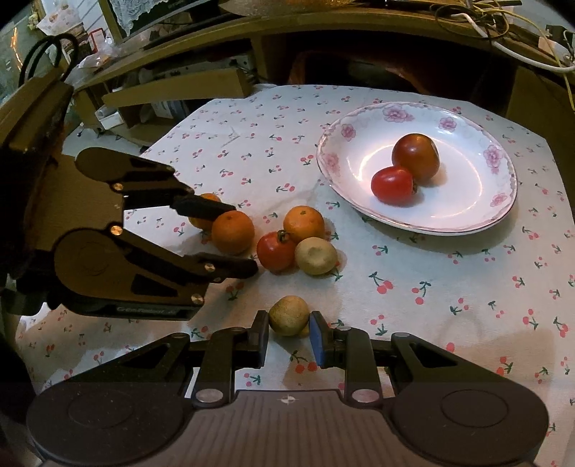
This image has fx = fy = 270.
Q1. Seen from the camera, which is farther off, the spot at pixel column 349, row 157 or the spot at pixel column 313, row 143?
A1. the spot at pixel column 313, row 143

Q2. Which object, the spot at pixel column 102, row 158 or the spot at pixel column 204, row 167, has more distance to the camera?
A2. the spot at pixel column 204, row 167

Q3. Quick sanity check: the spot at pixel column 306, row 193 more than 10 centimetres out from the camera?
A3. yes

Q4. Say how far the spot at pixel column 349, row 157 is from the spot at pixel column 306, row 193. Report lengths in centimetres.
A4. approximately 5.5 centimetres

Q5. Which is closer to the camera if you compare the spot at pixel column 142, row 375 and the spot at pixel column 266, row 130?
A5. the spot at pixel column 142, row 375

